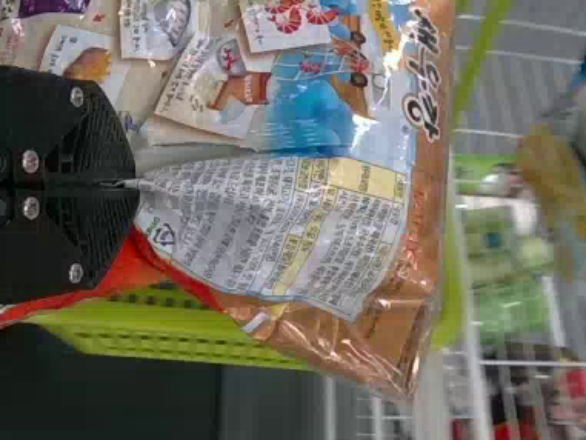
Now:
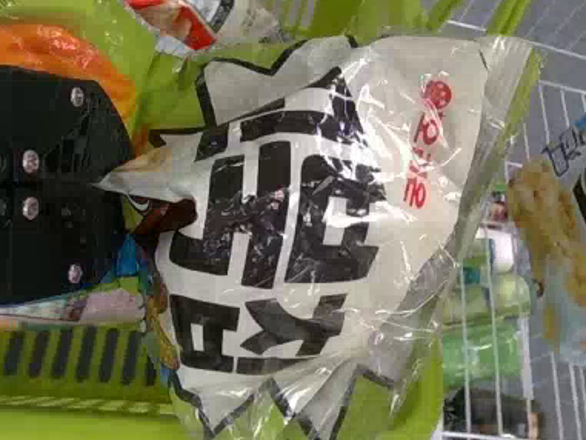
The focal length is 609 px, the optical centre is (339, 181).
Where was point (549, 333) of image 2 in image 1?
[565, 272]
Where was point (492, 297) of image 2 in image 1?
[516, 259]
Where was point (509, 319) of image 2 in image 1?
[534, 277]
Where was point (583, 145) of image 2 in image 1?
[574, 106]
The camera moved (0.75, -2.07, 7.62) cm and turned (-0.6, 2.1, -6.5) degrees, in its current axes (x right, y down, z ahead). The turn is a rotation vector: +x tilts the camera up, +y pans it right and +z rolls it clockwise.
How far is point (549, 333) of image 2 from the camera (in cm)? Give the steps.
Same point in image 1: (565, 272)
Lens distortion: small
Without the rotation = (565, 272) rotated by (0.6, -2.1, 6.5) degrees = (528, 288)
Shift in y = 288 - 333 = -45 px
Pixels from centre = 288 - 181 = 107 px
Depth = (focal length * move down - pixels from centre * move ahead) / shift = (609 * (-2.07) - 107 * 7.62) / (-45) = (-1260.63 - 815.34) / (-45) = -2075.97 / (-45) = 46.1 cm
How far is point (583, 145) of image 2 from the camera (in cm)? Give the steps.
Same point in image 1: (574, 106)
Lens distortion: small
Without the rotation = (574, 106) rotated by (0.6, -2.1, 6.5) degrees = (556, 126)
Shift in x = 556 - 583 = -27 px
Pixels from centre = 556 - 339 = 217 px
Depth = (focal length * move right - pixels from centre * move ahead) / shift = (609 * 0.75 - 217 * 7.62) / (-27) = (456.75 - 1653.54) / (-27) = -1196.79 / (-27) = 44.3 cm
